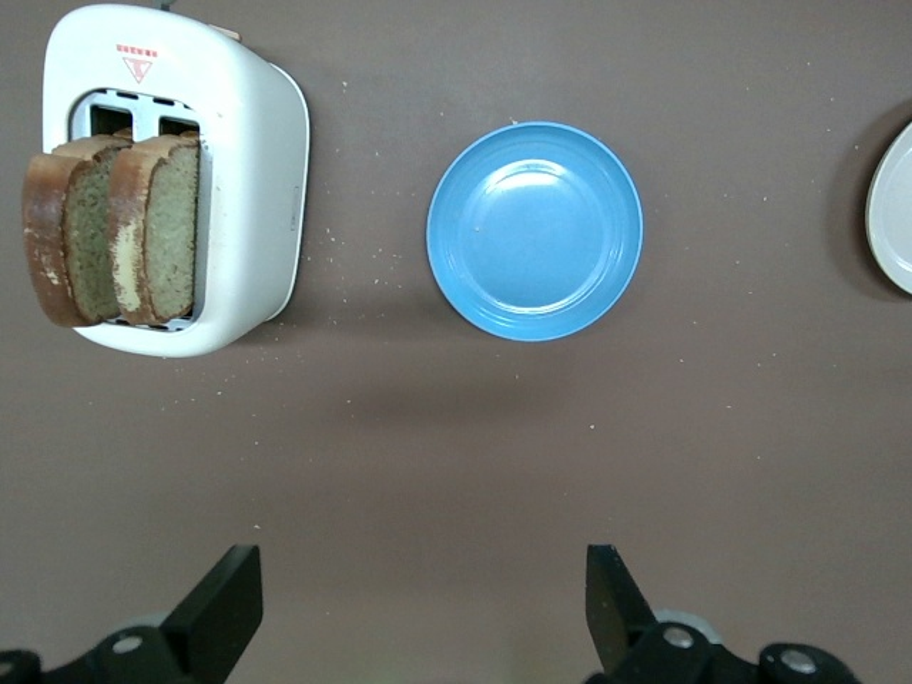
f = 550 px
Q: Say whether the arm needs to shift left or right to align with the white toaster.
A: Left
Q: Say whether the arm needs to shift left or right to align with the blue plate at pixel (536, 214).
A: Right
Q: Say whether the arm needs to shift left or right to align with the bread slice at pixel (157, 174).
A: Left
Q: After going 10cm forward, am I still short of the white toaster? True or false?
A: True
